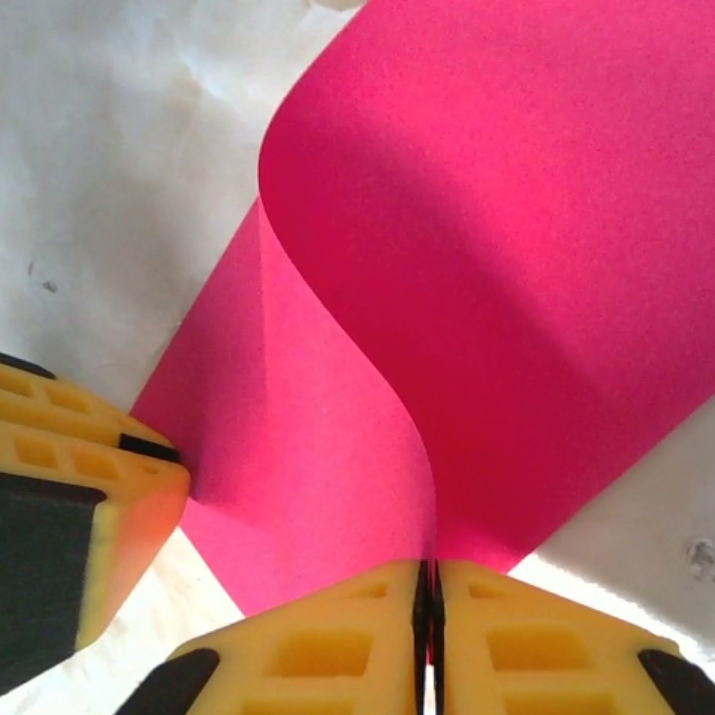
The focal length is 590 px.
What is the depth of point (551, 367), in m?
0.11
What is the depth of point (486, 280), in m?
0.11
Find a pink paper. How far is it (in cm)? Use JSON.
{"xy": [561, 210], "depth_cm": 10.3}
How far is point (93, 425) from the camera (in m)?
0.13
